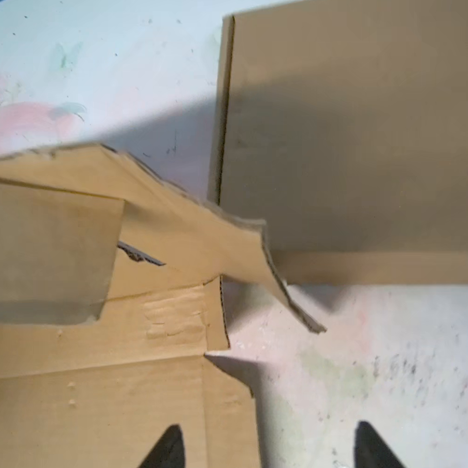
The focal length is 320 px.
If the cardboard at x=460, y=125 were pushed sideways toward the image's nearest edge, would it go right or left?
Right.
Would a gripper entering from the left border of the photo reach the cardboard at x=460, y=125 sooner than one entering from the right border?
No.
